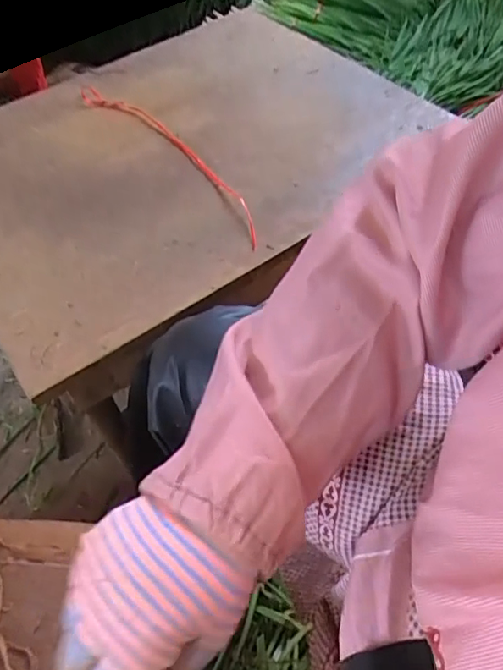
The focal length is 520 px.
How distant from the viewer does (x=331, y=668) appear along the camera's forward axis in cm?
44.4

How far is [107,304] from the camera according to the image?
49.7cm

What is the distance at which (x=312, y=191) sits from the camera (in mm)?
583

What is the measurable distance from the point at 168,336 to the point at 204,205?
7.28 inches

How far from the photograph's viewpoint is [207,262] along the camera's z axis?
1.722 ft

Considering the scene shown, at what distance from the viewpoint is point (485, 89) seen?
1.059 m

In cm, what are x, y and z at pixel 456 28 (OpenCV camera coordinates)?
(47.5, -71.3, 120.9)

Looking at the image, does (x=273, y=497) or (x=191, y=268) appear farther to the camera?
(x=191, y=268)

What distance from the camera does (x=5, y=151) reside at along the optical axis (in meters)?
0.658

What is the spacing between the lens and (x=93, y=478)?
0.826 meters

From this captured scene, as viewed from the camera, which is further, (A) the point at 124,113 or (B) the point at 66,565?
(A) the point at 124,113

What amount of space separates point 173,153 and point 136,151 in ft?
0.155

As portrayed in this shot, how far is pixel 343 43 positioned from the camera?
1142mm

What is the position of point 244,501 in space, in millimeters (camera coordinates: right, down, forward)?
(-3, 81, 252)

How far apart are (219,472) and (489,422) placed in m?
0.130

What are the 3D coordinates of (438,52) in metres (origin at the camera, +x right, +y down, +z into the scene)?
(0.402, -0.610, 1.122)

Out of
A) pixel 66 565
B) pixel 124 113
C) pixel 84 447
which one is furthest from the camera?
pixel 84 447

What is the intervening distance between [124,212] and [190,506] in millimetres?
396

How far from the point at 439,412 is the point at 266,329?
7.00 inches

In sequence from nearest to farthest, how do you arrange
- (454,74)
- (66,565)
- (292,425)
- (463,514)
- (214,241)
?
1. (463,514)
2. (292,425)
3. (66,565)
4. (214,241)
5. (454,74)

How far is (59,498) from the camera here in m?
0.811

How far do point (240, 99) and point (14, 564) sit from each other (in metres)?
0.552
